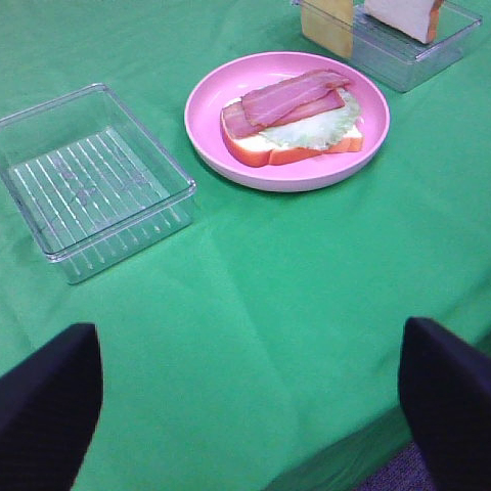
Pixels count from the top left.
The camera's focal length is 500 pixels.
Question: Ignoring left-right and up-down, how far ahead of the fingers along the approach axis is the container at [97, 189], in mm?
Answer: The gripper's remaining advance to be level with the container at [97, 189] is 376 mm.

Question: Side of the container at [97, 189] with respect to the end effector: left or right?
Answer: Horizontally, the container at [97, 189] is offset from the gripper to the left.

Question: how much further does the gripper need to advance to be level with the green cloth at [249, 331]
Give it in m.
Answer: Along the gripper's pointing direction, the green cloth at [249, 331] lies ahead of the fingertips by 0.237 m.

